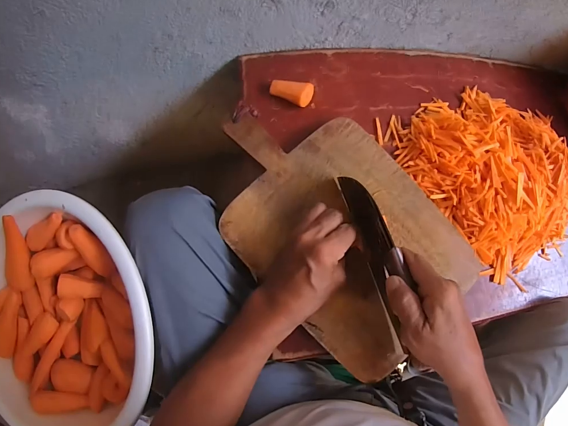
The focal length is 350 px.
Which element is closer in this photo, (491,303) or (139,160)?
(491,303)

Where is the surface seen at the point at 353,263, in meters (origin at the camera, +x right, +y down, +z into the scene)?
(0.087, 0.063, 0.427)

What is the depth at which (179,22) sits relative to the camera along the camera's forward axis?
0.409m

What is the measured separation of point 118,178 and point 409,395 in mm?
893

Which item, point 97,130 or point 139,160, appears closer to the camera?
point 97,130

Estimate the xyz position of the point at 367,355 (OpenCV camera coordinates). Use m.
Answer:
(0.102, 0.177, 0.403)

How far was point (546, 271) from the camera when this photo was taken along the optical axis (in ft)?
1.488

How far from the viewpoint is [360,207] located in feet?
1.419

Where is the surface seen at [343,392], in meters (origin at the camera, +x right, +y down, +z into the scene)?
(0.075, 0.237, 0.414)

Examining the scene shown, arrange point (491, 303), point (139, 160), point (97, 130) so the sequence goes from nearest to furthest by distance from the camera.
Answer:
point (491, 303) < point (97, 130) < point (139, 160)

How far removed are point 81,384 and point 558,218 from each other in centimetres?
81.3

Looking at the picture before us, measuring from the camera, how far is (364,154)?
0.447m

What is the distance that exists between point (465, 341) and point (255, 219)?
0.278 meters

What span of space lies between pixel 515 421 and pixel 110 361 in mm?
571

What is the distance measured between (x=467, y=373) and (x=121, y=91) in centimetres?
65.1

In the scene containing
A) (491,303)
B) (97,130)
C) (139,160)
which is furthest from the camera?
(139,160)

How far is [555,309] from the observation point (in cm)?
40.0

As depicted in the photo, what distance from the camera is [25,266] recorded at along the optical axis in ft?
1.391

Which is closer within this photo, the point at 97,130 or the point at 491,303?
the point at 491,303

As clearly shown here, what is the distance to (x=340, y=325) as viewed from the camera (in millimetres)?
412

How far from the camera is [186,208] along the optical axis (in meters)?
0.412

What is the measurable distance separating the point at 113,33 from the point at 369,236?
445 mm

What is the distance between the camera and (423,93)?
0.498 m
